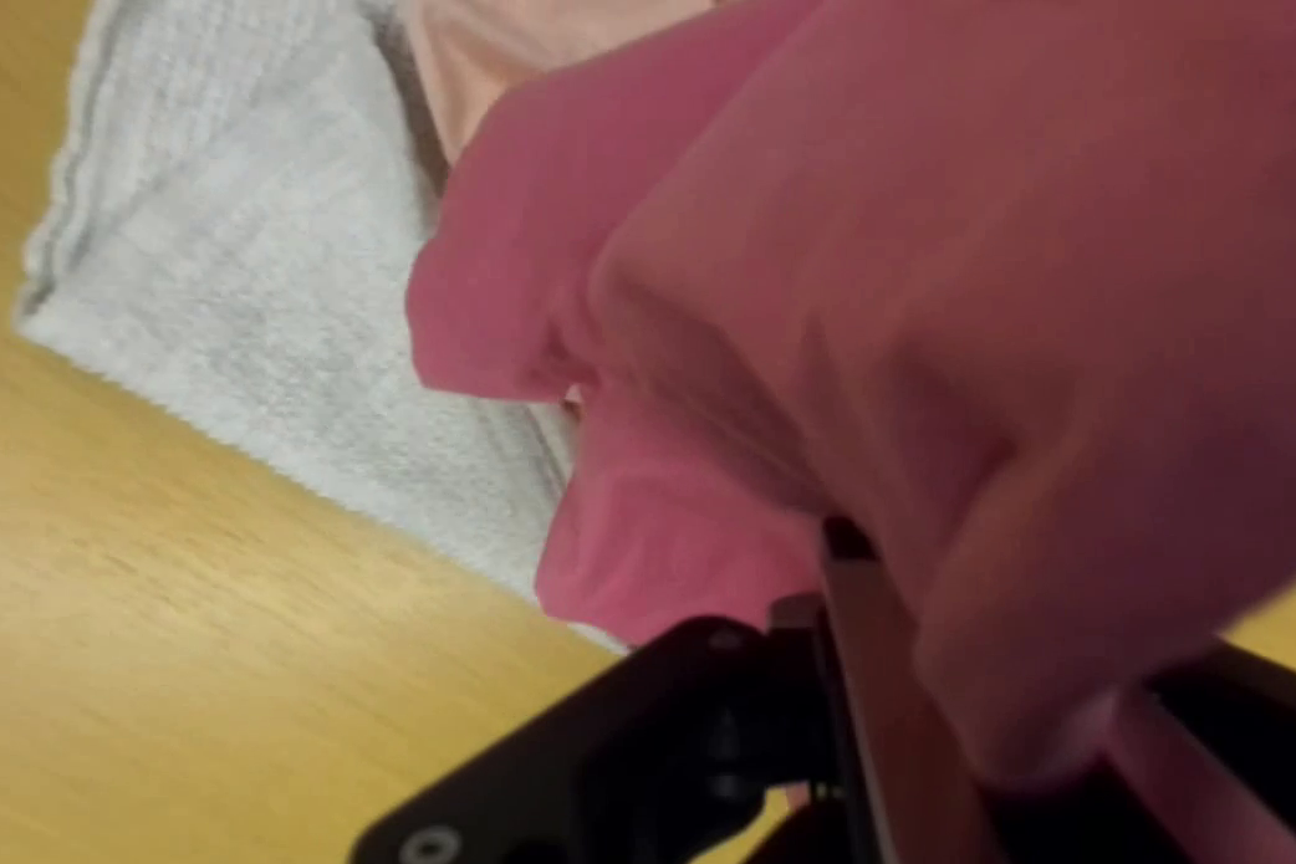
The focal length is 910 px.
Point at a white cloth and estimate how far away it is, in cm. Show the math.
Position in the image: (228, 238)
Edges: (238, 447), (417, 90)
Size in the image = √((417 − 238)² + (447 − 90)²) = 399 px
Actual size ≈ 11.4 cm
Distance from the camera = focal length × actual size ÷ size in the image = 910 × 11.4 ÷ 399 = 26.0 cm
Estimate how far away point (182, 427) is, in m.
0.271
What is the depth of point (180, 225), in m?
0.250
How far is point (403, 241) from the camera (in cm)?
26.1
